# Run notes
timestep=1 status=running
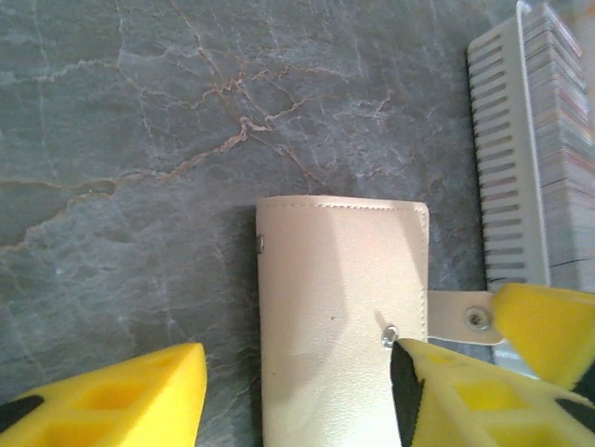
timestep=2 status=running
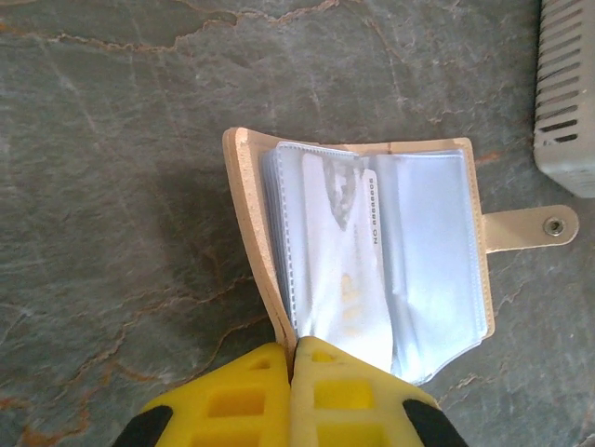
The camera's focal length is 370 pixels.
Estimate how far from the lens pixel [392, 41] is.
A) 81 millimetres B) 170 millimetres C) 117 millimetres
B

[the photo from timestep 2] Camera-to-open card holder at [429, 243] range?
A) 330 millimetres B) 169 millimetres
B

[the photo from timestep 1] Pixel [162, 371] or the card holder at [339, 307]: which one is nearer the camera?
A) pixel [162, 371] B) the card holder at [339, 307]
A

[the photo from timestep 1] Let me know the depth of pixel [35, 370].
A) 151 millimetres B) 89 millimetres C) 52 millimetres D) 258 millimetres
B

